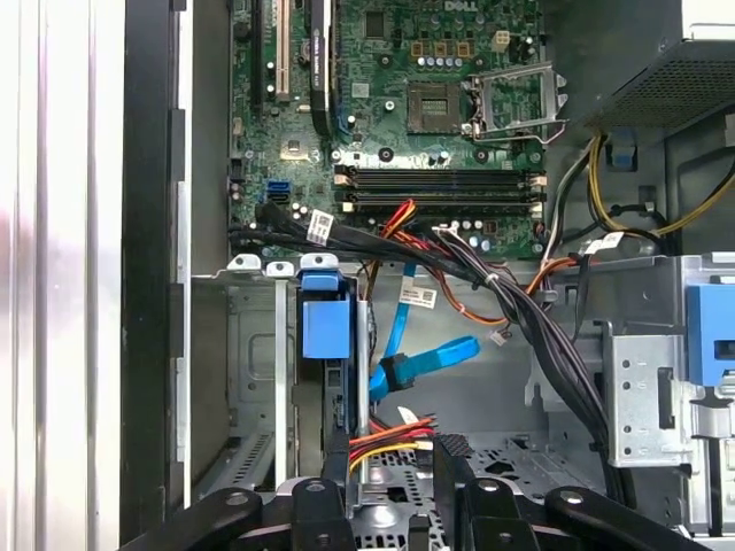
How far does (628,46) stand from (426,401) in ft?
0.904

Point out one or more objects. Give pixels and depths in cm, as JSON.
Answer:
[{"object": "disk", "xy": [325, 321], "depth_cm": 20.9}]

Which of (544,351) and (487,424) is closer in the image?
(544,351)

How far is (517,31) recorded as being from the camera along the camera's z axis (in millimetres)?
361

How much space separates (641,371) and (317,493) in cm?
17.1

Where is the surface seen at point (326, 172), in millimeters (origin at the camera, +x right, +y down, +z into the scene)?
(-29, -83, 351)

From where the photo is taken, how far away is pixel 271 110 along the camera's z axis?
0.347 m

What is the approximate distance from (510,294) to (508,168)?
0.121m

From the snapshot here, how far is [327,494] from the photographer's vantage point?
109 mm

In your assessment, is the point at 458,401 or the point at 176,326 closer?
the point at 176,326

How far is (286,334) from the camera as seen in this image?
0.212 meters

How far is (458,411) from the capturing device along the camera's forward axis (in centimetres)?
36.6

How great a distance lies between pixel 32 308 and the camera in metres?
0.358

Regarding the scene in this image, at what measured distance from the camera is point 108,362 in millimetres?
359

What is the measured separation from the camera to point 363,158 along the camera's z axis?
0.353m

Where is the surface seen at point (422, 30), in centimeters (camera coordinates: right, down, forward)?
(4.5, -19.8, 35.9)

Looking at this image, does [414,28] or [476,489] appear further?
[414,28]

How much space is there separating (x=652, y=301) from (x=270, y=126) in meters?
0.282
